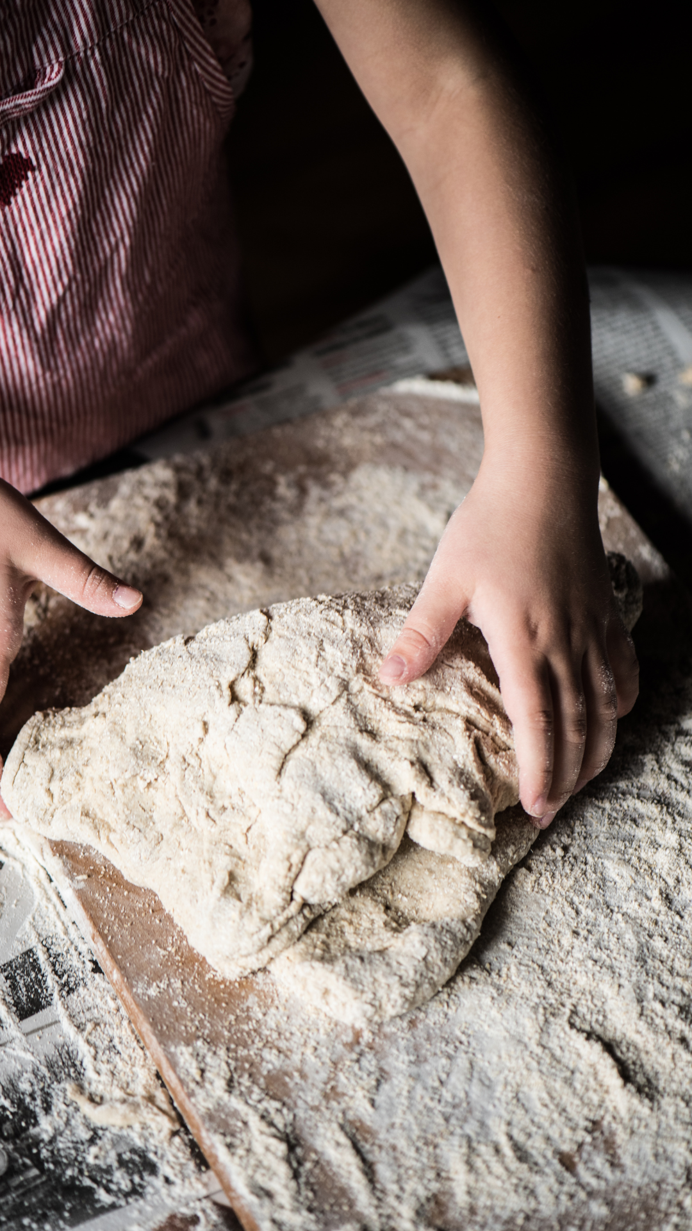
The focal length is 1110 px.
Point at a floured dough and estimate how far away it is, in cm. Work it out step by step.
Pixel: (416, 903)
Endpoints: (331, 1013), (642, 592)
Size in pixels = sqrt((642 - 331)**2 + (1013 - 592)**2) = 523 px
Real size ~ 20.0 cm
Distance from the camera = focal length * real size / size in pixels = 1110 * 20.0 / 523 = 42.4 cm
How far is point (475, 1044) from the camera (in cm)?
41.8
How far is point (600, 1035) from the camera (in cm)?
41.9
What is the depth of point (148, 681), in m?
0.462
